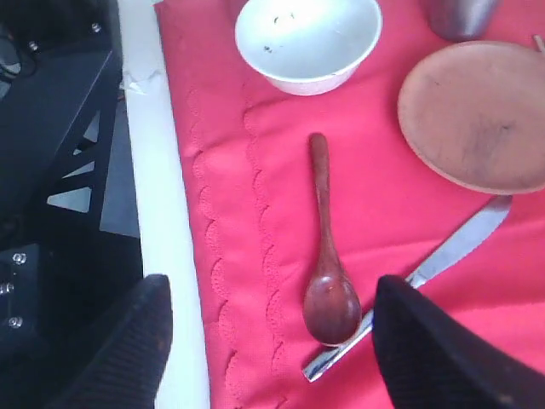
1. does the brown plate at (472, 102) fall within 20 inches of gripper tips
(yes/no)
Yes
